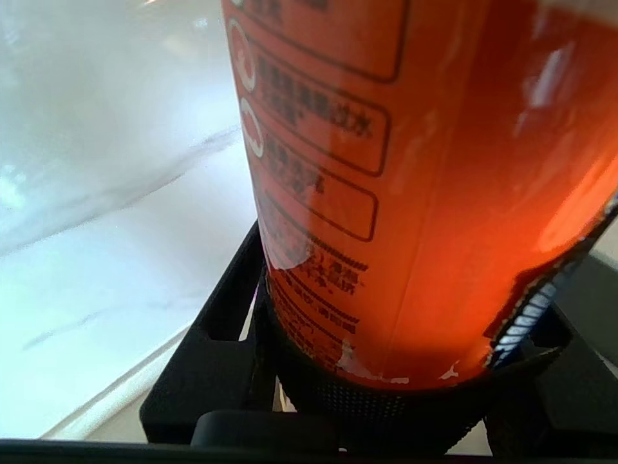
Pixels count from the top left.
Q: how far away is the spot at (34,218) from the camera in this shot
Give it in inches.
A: 16.1
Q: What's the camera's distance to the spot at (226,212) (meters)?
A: 0.534
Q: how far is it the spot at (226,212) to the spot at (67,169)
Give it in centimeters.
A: 18.2
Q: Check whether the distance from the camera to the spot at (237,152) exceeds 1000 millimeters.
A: no
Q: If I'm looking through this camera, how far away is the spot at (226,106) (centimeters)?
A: 45.9
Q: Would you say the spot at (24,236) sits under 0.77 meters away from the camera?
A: yes
